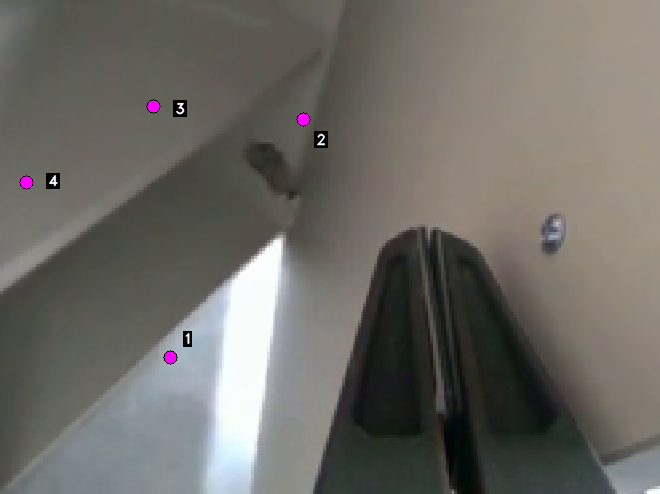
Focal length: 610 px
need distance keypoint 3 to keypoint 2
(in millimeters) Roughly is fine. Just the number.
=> 178
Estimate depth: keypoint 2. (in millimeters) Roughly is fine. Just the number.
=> 575
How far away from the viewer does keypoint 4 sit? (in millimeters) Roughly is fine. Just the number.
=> 372
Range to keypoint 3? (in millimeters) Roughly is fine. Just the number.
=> 426
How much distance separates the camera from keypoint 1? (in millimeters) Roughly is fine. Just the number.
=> 737
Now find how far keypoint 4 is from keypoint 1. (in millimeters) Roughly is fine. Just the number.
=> 403
